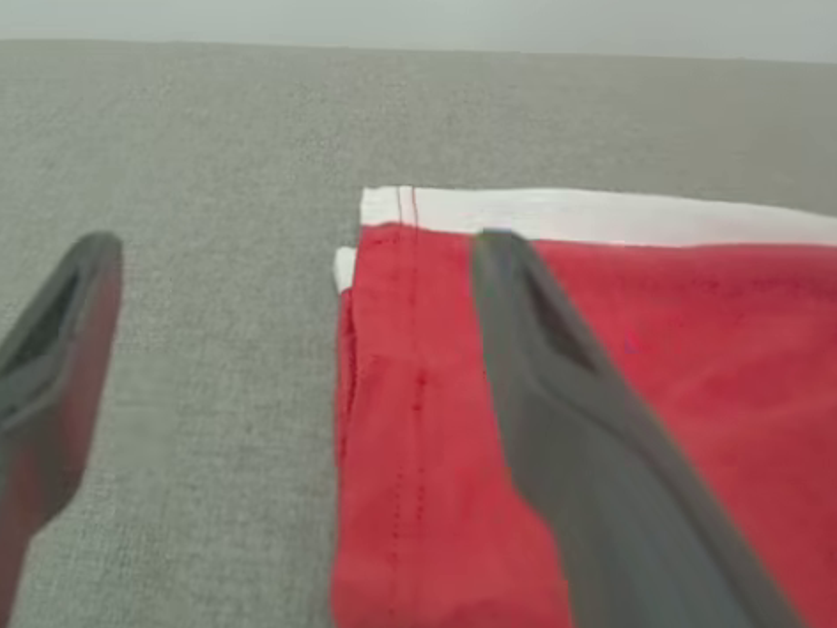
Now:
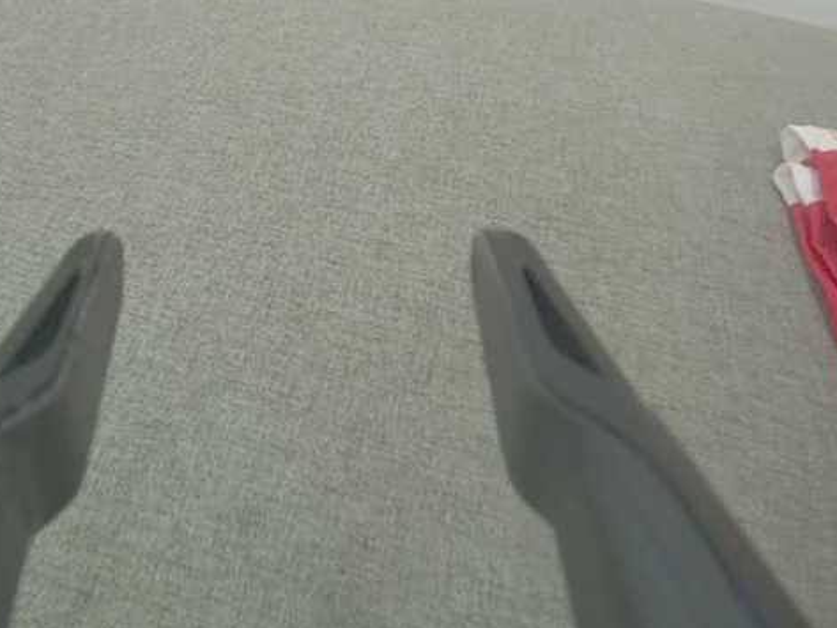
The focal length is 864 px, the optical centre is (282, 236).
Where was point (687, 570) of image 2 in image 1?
on the gripper
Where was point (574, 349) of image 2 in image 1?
on the gripper
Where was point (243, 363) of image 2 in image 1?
out of view
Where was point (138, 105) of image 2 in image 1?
out of view
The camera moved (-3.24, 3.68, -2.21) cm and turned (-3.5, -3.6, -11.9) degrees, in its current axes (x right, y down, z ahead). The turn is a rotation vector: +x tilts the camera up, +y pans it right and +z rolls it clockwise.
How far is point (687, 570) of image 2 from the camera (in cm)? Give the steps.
Match in image 1: it moves with the camera, so can't triangulate
Depth ≈ 6.6 cm
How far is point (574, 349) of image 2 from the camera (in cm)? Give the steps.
Match in image 1: it moves with the camera, so can't triangulate
Depth ≈ 8.9 cm
